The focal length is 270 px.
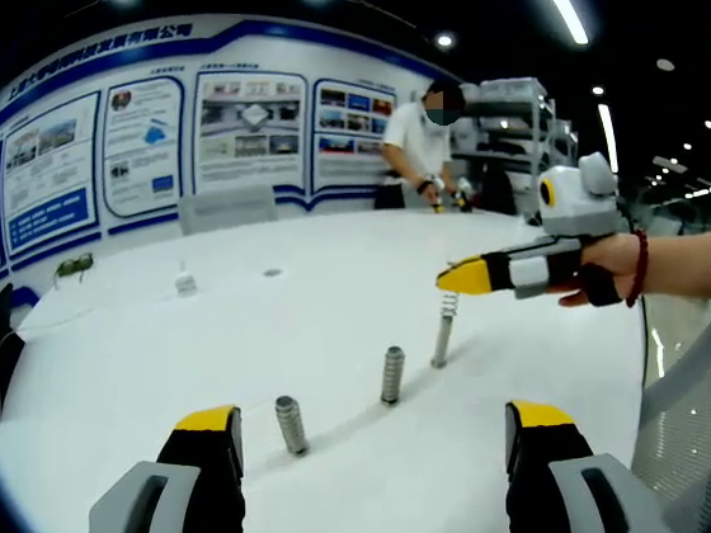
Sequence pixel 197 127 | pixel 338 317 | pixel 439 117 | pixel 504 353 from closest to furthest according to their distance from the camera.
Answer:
pixel 504 353 → pixel 338 317 → pixel 439 117 → pixel 197 127

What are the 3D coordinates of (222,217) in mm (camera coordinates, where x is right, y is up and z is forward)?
(-547, 206, 1004)

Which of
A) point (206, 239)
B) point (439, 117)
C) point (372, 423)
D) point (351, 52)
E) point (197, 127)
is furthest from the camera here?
point (351, 52)

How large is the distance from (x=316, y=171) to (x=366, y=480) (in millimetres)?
2424

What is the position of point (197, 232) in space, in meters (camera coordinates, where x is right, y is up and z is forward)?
(-0.640, 0.143, 0.951)

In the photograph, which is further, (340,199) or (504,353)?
(340,199)

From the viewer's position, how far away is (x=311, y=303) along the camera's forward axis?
39.3 cm

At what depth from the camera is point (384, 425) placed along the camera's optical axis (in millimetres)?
190

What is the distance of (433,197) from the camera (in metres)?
1.318

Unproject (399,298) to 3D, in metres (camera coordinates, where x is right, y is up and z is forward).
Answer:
(0.068, -0.050, 0.413)

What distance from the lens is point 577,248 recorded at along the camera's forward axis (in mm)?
160

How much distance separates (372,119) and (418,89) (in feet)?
2.760

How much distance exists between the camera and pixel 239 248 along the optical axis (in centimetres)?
69.0

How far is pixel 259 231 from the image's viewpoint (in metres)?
0.893

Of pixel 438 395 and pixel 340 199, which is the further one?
pixel 340 199

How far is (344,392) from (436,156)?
1.584m

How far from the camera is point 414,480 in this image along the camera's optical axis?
139 millimetres

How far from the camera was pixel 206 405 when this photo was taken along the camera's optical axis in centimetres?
19.6

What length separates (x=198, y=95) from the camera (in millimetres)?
1493

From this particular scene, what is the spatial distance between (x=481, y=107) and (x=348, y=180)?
1.584 metres

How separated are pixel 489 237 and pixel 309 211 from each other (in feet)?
6.027

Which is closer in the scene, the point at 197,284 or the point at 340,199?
the point at 197,284

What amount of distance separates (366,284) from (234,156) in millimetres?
1932
